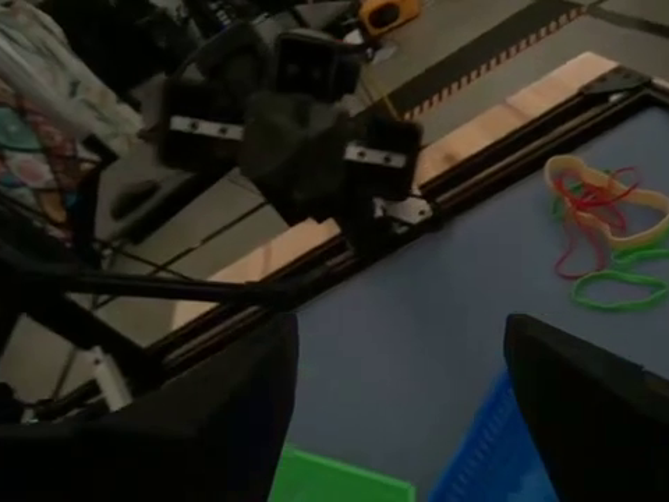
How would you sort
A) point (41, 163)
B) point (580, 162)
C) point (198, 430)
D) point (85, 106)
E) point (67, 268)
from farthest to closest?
point (85, 106) > point (41, 163) > point (67, 268) > point (580, 162) > point (198, 430)

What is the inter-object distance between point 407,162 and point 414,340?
196 mm

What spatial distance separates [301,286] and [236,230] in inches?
92.67

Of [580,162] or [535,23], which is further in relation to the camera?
[535,23]

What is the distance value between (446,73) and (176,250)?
6.985ft

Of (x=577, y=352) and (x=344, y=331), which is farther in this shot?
(x=344, y=331)

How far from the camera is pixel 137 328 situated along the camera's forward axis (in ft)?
2.324

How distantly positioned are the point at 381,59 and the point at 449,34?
57.9cm

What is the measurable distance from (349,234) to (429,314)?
0.497 ft

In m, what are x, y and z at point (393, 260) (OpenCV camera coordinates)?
(0.074, 0.011, 0.559)

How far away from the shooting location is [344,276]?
1.917 feet

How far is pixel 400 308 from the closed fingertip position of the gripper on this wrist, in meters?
0.399

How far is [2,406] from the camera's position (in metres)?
0.673

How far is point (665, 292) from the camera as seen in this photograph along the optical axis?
0.354 meters

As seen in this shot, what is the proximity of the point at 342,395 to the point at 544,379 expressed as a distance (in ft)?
1.320

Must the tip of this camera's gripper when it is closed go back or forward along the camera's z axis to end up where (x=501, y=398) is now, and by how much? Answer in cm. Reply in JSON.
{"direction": "forward", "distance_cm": 21.4}

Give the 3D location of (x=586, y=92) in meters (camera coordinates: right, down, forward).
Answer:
(0.317, -0.199, 0.545)

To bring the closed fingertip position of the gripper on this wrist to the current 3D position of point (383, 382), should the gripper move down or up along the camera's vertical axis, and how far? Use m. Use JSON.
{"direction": "down", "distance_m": 0.112}

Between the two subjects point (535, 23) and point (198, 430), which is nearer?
point (198, 430)

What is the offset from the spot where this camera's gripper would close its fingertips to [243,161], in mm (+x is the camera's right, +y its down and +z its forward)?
(-81, -82, 213)

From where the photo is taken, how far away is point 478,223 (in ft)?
1.715

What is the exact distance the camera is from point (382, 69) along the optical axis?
3361 millimetres

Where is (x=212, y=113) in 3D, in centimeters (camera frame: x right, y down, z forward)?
(-9.0, -10.2, 34.1)

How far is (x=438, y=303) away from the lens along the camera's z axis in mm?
477

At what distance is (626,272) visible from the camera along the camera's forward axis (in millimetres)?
383

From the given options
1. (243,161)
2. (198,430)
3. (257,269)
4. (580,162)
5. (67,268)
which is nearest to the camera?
(198,430)

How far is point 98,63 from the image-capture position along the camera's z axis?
456.2 centimetres
